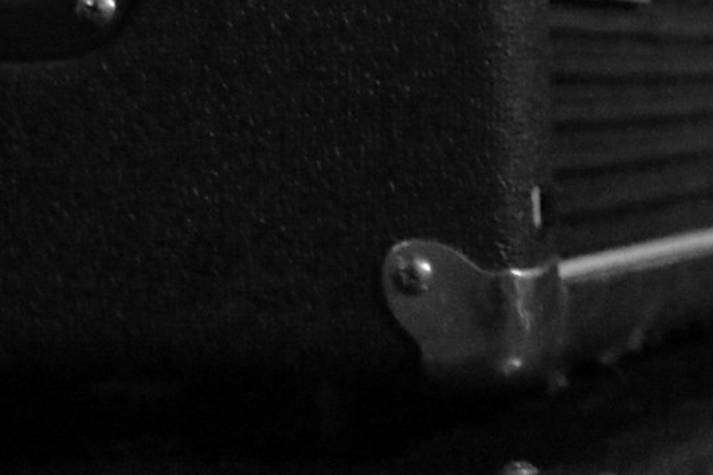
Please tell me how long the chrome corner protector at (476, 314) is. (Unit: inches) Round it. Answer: 2 inches.
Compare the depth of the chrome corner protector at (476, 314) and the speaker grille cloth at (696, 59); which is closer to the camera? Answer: The chrome corner protector.
